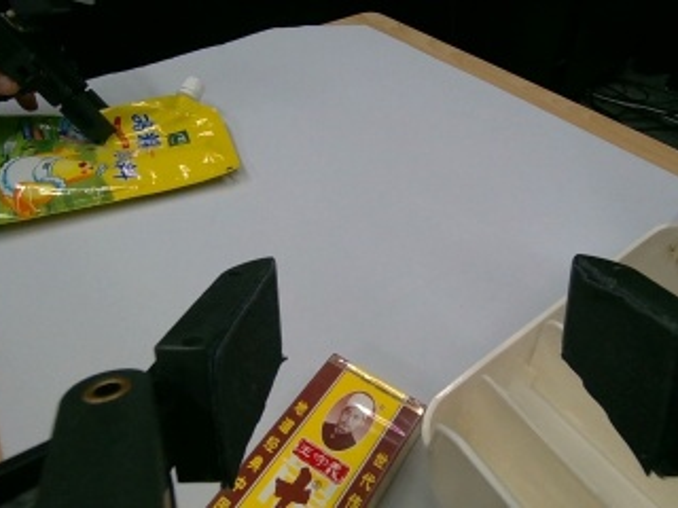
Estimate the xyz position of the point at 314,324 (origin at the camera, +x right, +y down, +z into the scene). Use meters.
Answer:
(-0.015, 0.045, 0.295)

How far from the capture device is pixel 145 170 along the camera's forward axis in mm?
407

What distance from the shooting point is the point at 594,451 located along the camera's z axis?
22.3 cm

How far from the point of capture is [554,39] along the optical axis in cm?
147.0

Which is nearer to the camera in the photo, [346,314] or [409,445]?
[409,445]

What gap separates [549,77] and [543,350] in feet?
5.352

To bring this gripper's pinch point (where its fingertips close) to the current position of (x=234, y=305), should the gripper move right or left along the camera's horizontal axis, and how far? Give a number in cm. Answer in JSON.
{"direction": "left", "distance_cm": 3.7}

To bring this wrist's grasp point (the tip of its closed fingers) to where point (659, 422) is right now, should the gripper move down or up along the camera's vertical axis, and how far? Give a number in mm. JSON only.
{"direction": "down", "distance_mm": 19}

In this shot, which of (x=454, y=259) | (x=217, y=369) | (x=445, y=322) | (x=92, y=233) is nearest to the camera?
(x=217, y=369)

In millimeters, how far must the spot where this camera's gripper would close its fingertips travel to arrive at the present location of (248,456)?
151

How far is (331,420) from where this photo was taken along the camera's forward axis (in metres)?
0.226

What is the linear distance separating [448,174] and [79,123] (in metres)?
0.323

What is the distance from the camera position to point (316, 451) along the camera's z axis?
216mm

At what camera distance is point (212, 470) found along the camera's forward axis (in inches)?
2.84

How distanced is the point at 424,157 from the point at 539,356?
23.2 centimetres

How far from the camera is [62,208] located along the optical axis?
37.6 centimetres

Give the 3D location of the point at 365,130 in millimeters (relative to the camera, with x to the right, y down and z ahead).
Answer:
(27, -121, 448)

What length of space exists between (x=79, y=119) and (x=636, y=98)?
2005 mm

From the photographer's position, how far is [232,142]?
0.429 metres

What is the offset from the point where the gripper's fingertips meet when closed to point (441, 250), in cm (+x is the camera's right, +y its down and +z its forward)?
(5.6, -0.9, 22.2)

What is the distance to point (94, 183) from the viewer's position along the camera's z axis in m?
0.391

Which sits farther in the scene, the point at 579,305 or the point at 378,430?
the point at 378,430

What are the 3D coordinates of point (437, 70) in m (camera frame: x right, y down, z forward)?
(0.116, -0.214, 0.529)

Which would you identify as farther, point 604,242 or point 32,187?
point 32,187

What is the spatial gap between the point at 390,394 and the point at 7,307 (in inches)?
10.28

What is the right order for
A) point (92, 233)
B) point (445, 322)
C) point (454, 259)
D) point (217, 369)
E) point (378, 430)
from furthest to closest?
point (92, 233), point (454, 259), point (445, 322), point (378, 430), point (217, 369)

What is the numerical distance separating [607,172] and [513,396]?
24.7 centimetres
